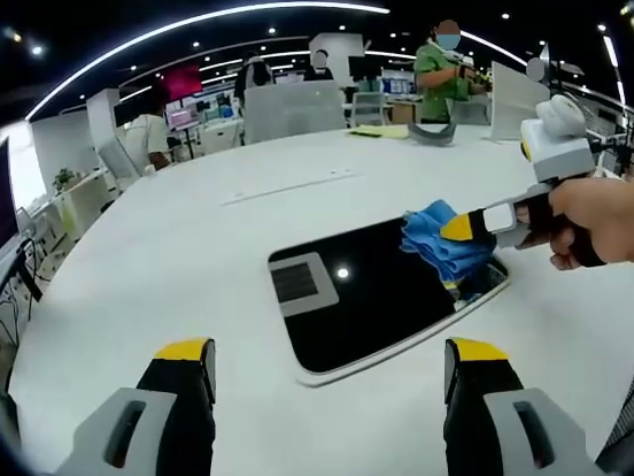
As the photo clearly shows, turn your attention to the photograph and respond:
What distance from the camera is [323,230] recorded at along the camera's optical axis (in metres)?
0.319

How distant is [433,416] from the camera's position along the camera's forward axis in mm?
115

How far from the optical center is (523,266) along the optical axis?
0.687 feet

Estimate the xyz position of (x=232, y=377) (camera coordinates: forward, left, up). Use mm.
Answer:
(158, 66, -108)

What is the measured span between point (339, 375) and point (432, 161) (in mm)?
545

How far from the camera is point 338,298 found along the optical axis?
0.698 feet

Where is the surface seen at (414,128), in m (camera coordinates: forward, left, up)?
(0.693, -0.314, 0.357)

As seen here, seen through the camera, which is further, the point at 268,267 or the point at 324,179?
the point at 324,179

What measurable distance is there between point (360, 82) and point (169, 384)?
424.2 cm

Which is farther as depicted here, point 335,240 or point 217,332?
point 335,240

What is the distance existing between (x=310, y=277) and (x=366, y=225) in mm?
119

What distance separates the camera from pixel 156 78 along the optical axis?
1907 mm

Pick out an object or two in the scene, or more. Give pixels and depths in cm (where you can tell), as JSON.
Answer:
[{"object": "white table", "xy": [172, 240], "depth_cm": 34.0}, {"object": "white panel", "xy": [515, 100]}, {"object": "magenta sign", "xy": [177, 83], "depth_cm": 197.1}]

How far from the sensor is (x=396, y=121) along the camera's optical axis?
3.956 meters

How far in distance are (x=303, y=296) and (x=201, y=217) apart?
10.68 inches

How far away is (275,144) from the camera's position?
82.4 centimetres

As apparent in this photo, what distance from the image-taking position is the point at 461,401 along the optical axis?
63 mm

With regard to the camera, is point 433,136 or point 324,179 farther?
point 433,136
